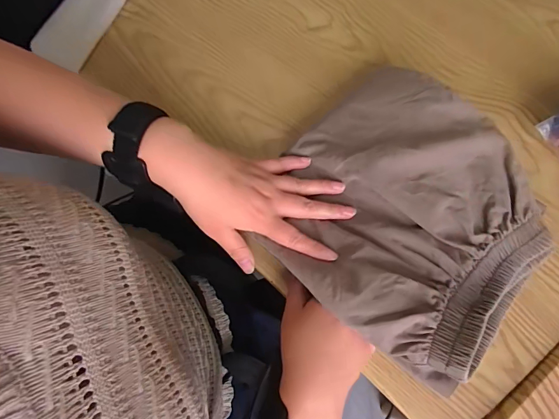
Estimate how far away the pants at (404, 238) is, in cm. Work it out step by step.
Edges: (296, 140), (512, 302)
True size ~ 25.0 cm
Apparent size = sqrt((512 - 296)**2 + (302 - 140)**2) = 270 px
Focal length ~ 360 px
Depth = focal length * true size / apparent size = 360 * 25.0 / 270 = 33.3 cm
